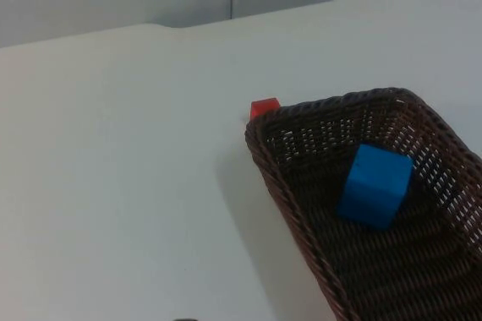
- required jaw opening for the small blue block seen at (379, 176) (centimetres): 5.0
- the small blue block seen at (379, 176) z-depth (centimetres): 45.9
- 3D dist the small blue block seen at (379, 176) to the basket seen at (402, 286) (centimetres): 9.8
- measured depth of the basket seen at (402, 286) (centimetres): 45.2
